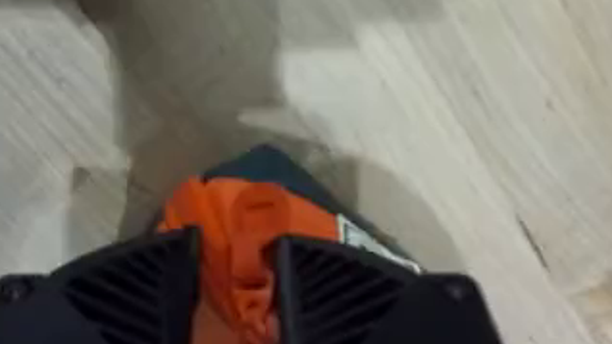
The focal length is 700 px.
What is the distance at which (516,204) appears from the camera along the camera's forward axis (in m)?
0.30

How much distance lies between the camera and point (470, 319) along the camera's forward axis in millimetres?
146

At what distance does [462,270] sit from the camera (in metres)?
0.30

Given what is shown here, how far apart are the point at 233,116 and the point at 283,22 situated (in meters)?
0.04

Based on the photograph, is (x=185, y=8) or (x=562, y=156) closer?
(x=185, y=8)

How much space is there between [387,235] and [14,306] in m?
0.17

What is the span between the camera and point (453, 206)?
0.957 ft

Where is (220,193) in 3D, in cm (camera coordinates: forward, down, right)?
(21.0, 0.6, -2.6)

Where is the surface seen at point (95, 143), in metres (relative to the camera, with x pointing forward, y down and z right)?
(0.250, -0.011, -0.077)

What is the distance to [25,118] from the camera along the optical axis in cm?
24.2

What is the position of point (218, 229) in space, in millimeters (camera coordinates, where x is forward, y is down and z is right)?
(201, 17, -25)

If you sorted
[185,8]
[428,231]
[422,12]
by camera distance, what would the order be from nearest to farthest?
[185,8] < [422,12] < [428,231]

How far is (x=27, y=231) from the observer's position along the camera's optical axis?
25.2 cm

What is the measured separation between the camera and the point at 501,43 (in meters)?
0.28

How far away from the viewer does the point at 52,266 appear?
25.9 cm

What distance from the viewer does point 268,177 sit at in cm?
25.3

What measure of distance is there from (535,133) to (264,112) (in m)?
0.11

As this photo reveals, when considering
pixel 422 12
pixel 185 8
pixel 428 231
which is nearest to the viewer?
pixel 185 8

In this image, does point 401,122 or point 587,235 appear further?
point 587,235

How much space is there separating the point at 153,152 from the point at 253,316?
0.301 ft

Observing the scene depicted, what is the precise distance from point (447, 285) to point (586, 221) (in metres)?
0.18

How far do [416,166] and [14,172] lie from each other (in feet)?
0.50
